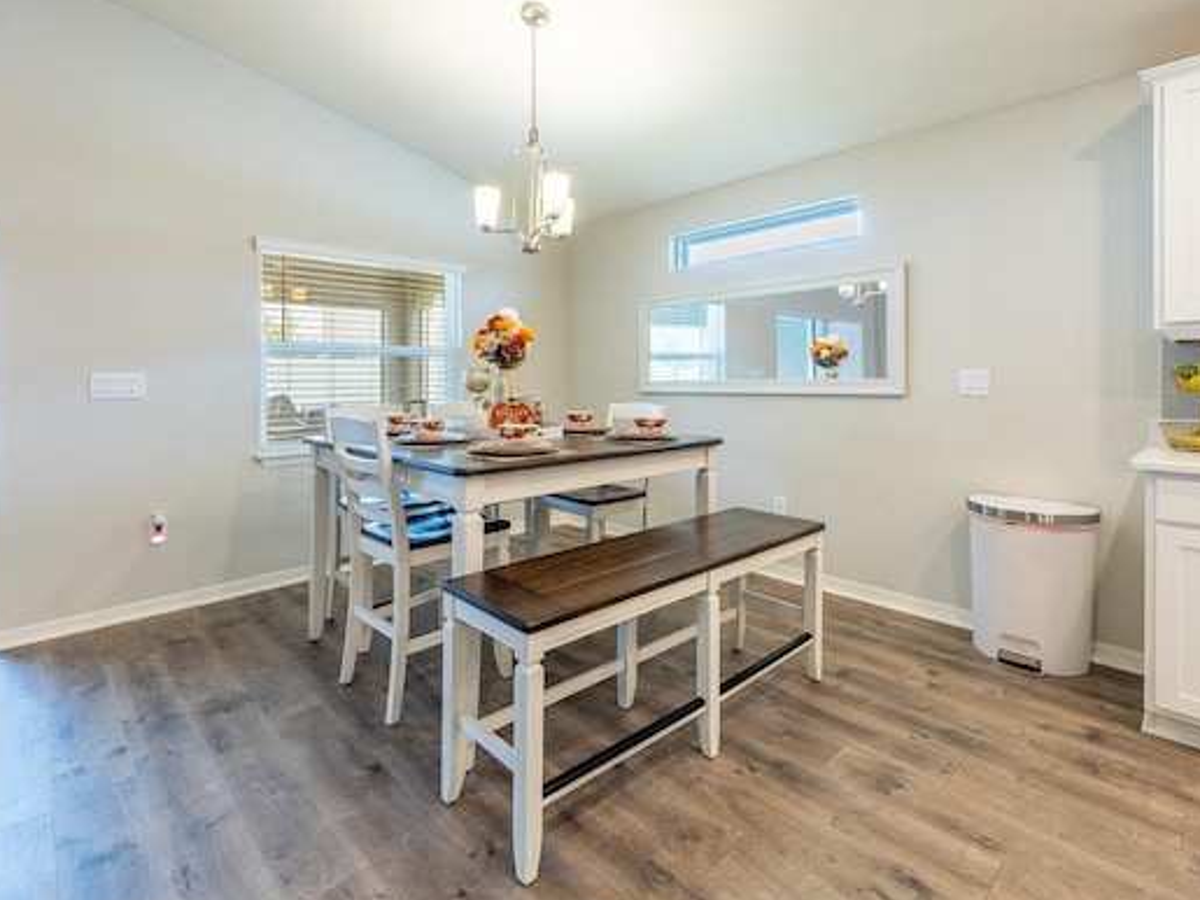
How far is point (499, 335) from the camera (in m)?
2.420
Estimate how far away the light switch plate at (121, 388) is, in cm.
304.9
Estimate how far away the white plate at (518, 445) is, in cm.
223.6
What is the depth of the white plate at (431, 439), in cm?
253.5
